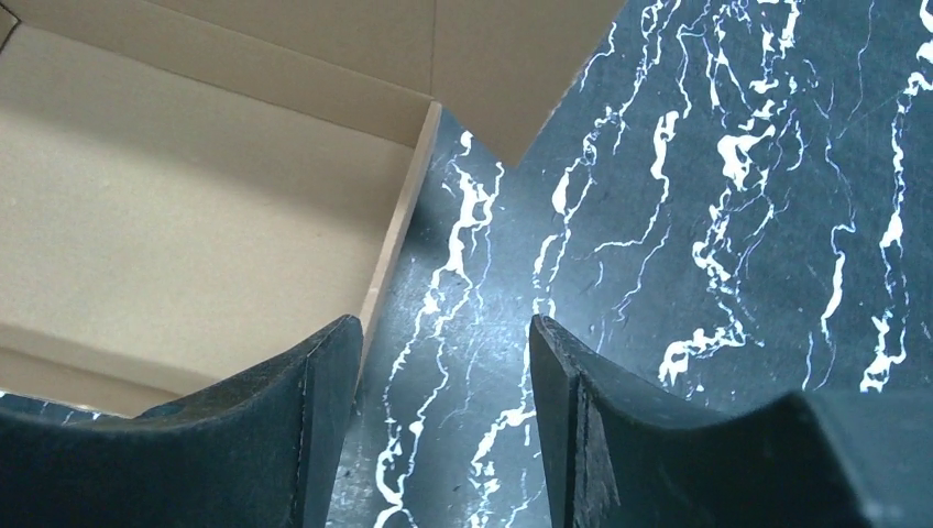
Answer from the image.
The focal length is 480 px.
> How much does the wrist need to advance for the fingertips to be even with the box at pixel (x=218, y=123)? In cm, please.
Something like 16.8 cm.
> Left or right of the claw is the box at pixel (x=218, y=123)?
Confirmed: left.
